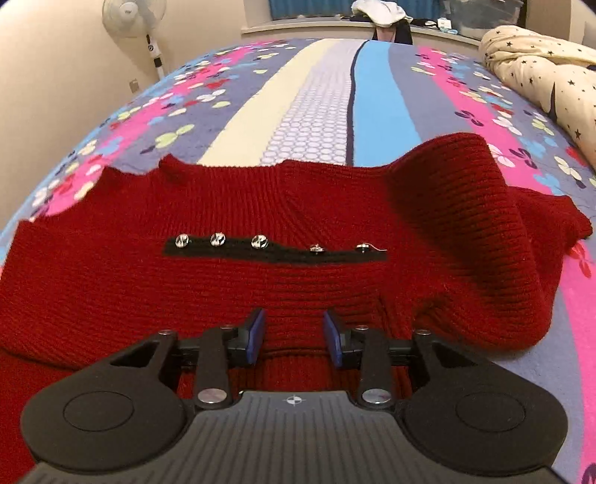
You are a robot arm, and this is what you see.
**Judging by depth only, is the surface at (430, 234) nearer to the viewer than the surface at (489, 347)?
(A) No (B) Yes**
(A) No

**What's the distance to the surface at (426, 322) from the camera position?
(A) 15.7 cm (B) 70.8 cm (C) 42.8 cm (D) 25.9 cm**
(A) 15.7 cm

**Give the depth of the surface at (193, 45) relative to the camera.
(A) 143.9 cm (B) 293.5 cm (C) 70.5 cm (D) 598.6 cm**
(A) 143.9 cm

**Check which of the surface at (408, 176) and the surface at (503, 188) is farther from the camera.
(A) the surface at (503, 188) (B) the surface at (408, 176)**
(B) the surface at (408, 176)

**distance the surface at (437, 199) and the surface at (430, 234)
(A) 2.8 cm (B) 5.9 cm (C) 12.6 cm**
(A) 2.8 cm

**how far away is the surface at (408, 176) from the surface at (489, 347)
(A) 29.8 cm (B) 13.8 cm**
(B) 13.8 cm

